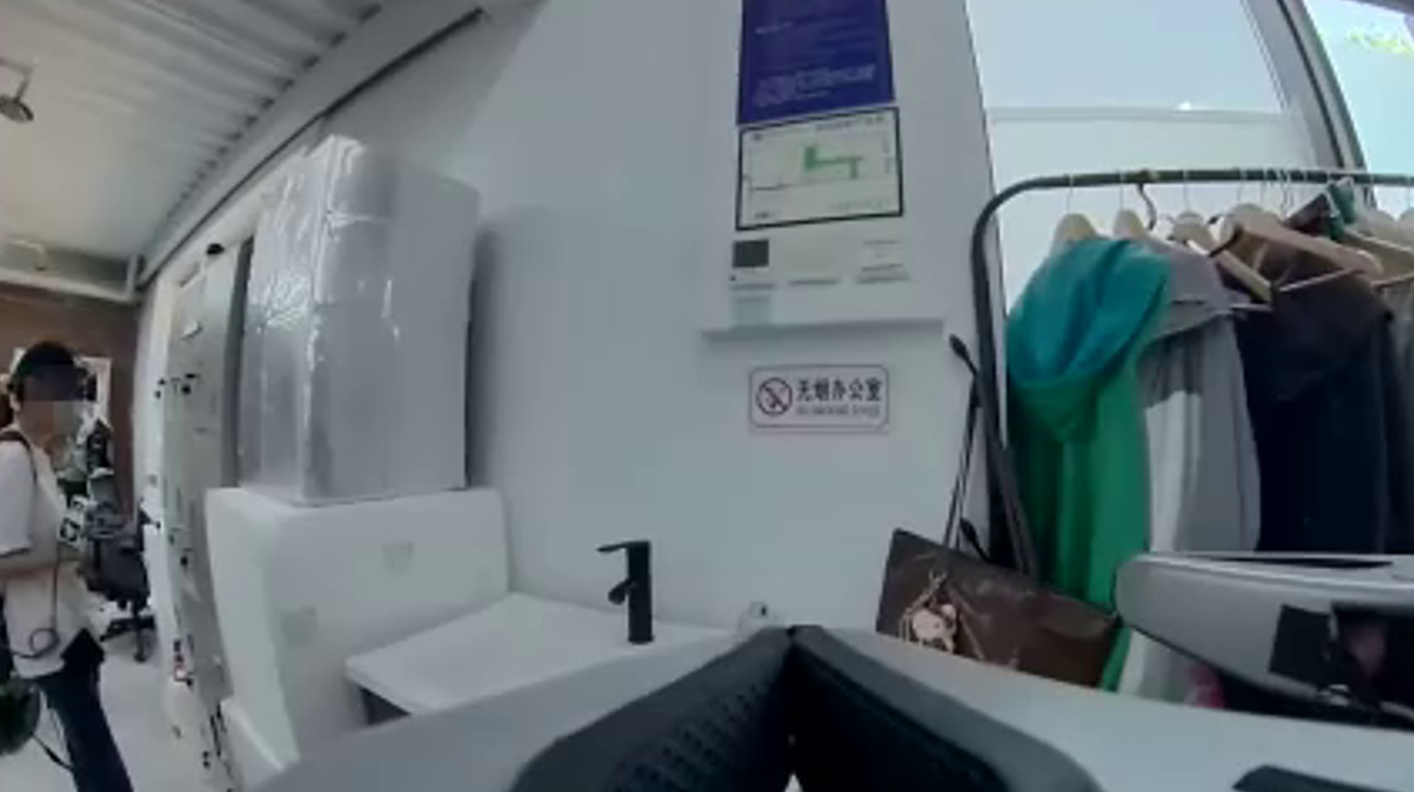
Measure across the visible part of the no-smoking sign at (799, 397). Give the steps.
Real size ≈ 24.0 cm
Edge pixels: (750, 397), (887, 397)
Apparent size = 887 - 750 = 137 px
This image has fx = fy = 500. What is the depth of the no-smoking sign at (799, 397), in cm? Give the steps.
Depth = focal length · real size / apparent size = 500 · 24.0 / 137 = 87.6 cm
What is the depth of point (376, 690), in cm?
56.2
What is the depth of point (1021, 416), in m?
0.74
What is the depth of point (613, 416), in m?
0.97
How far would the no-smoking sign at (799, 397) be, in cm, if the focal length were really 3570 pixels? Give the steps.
Depth = focal length · real size / apparent size = 3570 · 24.0 / 137 = 625.4 cm
